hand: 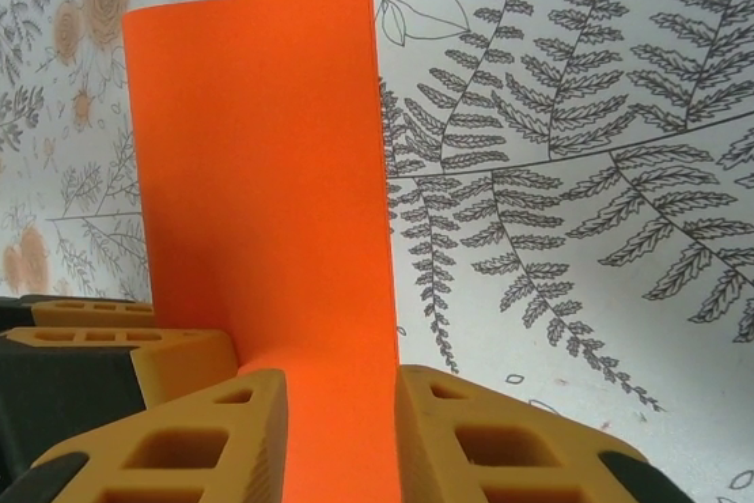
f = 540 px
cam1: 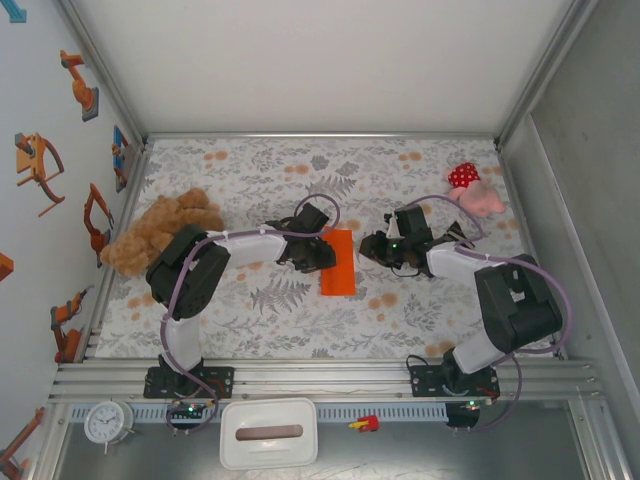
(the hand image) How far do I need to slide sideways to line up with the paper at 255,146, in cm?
left: 2.5 centimetres
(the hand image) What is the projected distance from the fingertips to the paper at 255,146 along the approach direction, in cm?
8.4 centimetres
